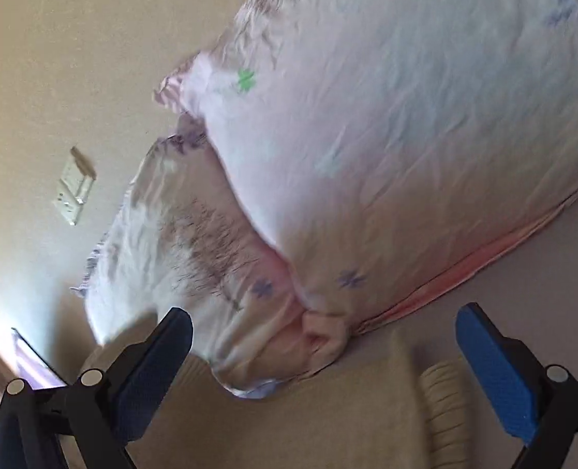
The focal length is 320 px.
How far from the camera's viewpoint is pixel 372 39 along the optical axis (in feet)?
0.616

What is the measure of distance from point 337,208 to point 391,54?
0.406ft

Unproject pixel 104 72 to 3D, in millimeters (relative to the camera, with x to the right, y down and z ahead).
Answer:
(-325, -266, 427)

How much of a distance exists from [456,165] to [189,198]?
29.0 centimetres

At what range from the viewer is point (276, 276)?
36.5 cm

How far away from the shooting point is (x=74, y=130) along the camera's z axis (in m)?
0.495

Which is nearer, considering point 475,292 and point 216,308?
point 475,292

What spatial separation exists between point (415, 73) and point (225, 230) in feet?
0.862

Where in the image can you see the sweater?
(315, 459)

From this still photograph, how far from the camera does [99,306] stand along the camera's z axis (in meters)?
0.507

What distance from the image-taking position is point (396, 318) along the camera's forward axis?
0.293 m

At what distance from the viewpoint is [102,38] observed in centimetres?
39.5

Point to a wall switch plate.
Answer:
(74, 190)

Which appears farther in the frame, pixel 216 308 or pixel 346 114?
pixel 216 308

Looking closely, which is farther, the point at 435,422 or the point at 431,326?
the point at 431,326

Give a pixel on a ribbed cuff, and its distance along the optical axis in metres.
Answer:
[444, 407], 0.172 metres

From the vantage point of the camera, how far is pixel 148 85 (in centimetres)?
42.4

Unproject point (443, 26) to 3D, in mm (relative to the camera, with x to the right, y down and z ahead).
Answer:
(100, -139, 161)

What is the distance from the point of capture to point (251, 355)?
1.160 feet

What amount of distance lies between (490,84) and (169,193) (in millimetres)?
352
